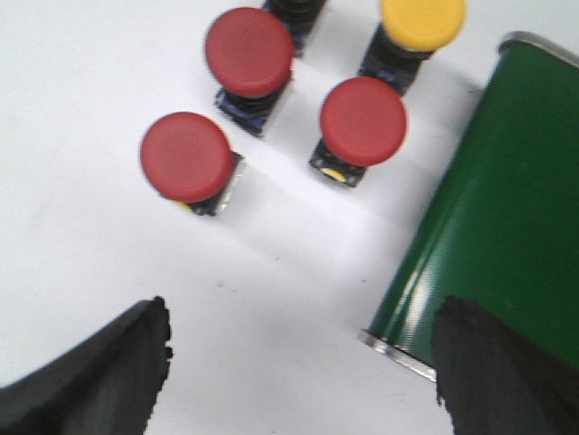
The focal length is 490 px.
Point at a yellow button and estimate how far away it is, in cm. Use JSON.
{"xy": [425, 25], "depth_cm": 21.6}
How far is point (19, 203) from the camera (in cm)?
27.5
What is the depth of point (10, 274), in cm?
27.2
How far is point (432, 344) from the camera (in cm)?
12.8
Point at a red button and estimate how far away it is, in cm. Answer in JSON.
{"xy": [248, 44], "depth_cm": 21.1}
